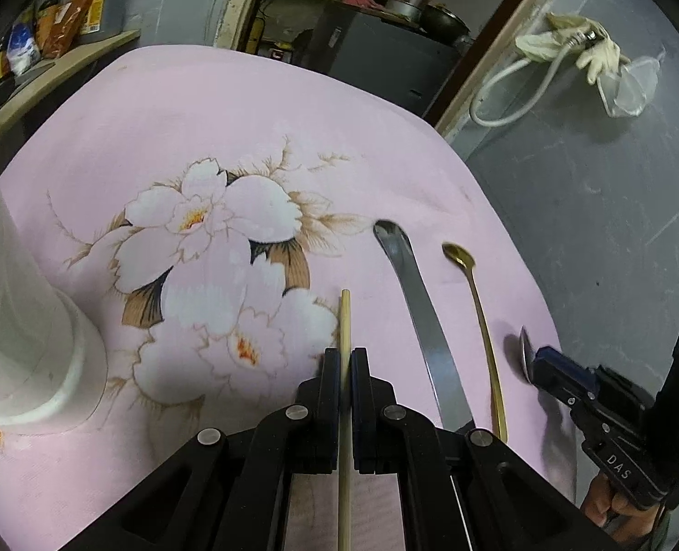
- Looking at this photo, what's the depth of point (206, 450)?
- 0.057 m
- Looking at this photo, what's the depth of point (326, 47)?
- 0.876 m
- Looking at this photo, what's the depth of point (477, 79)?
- 0.627 m
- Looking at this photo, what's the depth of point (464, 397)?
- 0.134 m
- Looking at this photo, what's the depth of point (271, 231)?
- 0.144 m
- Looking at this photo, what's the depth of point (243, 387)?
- 0.098 m
